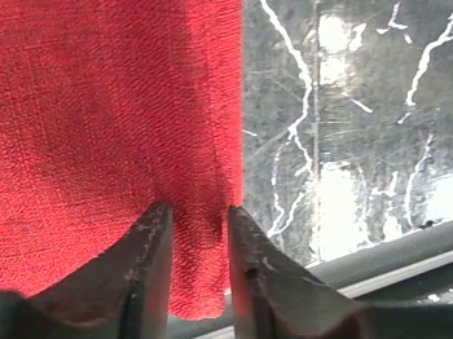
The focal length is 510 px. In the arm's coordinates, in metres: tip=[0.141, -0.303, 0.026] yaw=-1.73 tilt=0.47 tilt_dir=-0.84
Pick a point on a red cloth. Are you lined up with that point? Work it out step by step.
Red cloth: pixel (18, 13)
Spot straight below the gripper: (196, 206)
Error right in the image ≈ -0.042 m
Error up in the image ≈ 0.059 m
Image right, in the arm's axes = (cos(yaw), sin(yaw)) = (cos(-1.73), sin(-1.73)) = (-0.159, -0.987)
Image up, in the arm's axes = (-sin(yaw), cos(yaw)) = (0.987, -0.159)
Move = error right × image right + error up × image up = -0.042 × (-0.159, -0.987) + 0.059 × (0.987, -0.159) = (0.065, 0.032) m
Goal = tip + move = (0.141, -0.303) + (0.065, 0.032) = (0.206, -0.271) m
Distance to move = √(0.065² + 0.032²) = 0.072 m
Lined up (within 0.02 m)? 0.072 ≥ 0.02, so no
